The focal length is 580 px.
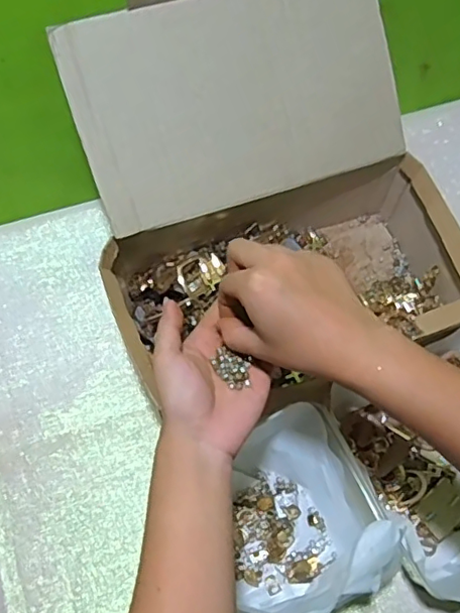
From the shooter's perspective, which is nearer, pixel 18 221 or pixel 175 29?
pixel 175 29

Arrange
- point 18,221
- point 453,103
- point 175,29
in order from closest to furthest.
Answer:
point 175,29
point 18,221
point 453,103

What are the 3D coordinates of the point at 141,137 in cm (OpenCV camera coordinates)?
(-8.3, -15.9, 56.2)

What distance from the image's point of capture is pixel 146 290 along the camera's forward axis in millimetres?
640

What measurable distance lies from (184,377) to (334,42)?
390mm

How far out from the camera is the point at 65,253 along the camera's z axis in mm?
681

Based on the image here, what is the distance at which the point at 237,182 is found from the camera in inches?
23.26

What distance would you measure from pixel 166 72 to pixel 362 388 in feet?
1.21

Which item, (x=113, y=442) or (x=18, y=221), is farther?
(x=18, y=221)

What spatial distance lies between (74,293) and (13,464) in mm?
194

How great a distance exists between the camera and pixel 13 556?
1.707 ft

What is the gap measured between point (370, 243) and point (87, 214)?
0.34 metres

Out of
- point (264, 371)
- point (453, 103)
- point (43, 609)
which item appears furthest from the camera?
point (453, 103)

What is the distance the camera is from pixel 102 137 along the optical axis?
1.810 feet

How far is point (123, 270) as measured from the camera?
0.63 metres

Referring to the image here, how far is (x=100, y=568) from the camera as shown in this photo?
0.52m

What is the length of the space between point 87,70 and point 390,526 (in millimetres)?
474

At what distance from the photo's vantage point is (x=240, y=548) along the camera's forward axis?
52.1 centimetres

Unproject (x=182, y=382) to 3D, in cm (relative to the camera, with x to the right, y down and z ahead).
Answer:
(-3.1, 5.0, 38.0)

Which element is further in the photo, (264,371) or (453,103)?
(453,103)

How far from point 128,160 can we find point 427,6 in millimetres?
387

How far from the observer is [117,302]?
538mm

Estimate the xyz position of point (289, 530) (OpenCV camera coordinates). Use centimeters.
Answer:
(5.4, 20.4, 52.2)
